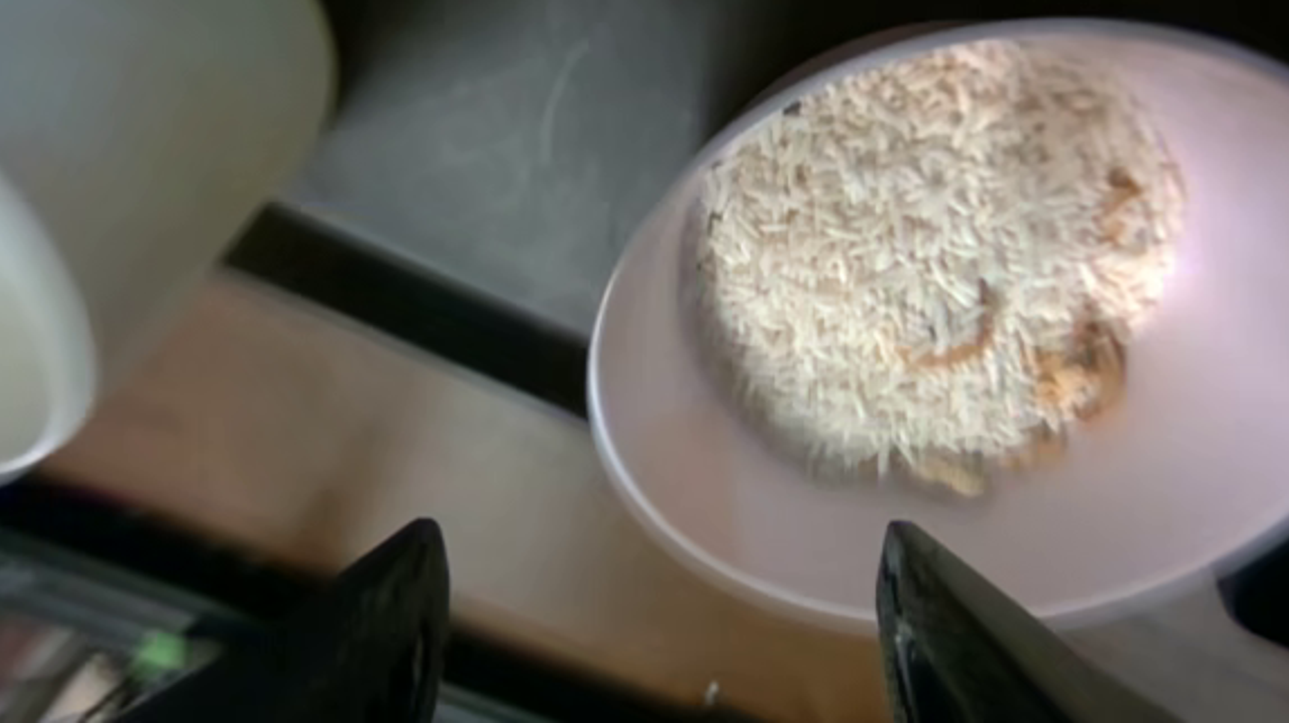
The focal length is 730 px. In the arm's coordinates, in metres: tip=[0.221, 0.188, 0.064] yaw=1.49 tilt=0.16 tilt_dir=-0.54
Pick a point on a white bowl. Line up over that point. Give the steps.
White bowl: pixel (1222, 454)
Spot straight below the gripper: (675, 348)
Gap right in the picture ~ 0.096 m
Gap up in the picture ~ -0.007 m
Picture right, in the arm's axes = (cos(yaw), sin(yaw)) = (cos(1.49), sin(1.49)) = (0.081, 0.997)
Picture up, in the arm's axes = (-sin(yaw), cos(yaw)) = (-0.997, 0.081)
Move = gap right * picture right + gap up * picture up = 0.096 * (0.081, 0.997) + (-0.007) * (-0.997, 0.081) = (0.015, 0.095) m
New position = tip + move = (0.221, 0.188) + (0.015, 0.095) = (0.236, 0.283) m
Length of the move = sqrt(0.015**2 + 0.095**2) = 0.096 m
Lined up to begin with (within 0.02 m)? 0.096 >= 0.02, so no
